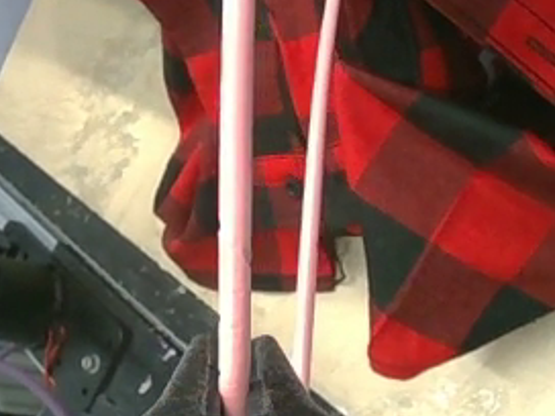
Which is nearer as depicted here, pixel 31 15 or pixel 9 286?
pixel 9 286

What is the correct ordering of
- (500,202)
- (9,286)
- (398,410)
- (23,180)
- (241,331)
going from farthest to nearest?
(23,180), (9,286), (398,410), (500,202), (241,331)

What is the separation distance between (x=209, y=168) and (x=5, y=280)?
8.26 inches

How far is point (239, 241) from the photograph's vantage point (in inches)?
4.54

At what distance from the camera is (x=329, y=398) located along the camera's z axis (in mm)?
447

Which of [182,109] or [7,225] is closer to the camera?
[182,109]

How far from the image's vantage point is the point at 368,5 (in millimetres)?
327

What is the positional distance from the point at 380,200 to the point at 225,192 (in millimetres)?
234

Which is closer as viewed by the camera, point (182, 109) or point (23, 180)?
point (182, 109)

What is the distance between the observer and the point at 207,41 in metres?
0.415

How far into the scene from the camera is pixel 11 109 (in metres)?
0.755

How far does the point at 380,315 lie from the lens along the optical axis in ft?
1.155

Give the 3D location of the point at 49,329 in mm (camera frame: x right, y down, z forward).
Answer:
(-173, 92, 596)

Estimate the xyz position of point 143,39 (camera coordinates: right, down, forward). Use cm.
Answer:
(-10.6, -13.3, 64.1)

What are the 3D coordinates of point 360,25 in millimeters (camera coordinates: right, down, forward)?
(33, -74, 332)

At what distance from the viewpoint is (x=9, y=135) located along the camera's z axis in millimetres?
744

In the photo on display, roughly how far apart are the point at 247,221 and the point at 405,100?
0.761ft

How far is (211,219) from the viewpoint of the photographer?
0.472 metres

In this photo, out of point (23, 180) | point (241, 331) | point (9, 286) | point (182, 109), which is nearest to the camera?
point (241, 331)

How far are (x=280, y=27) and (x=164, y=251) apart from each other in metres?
0.231

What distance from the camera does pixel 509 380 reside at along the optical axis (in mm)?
385

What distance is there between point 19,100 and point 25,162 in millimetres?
68

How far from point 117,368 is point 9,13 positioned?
428mm
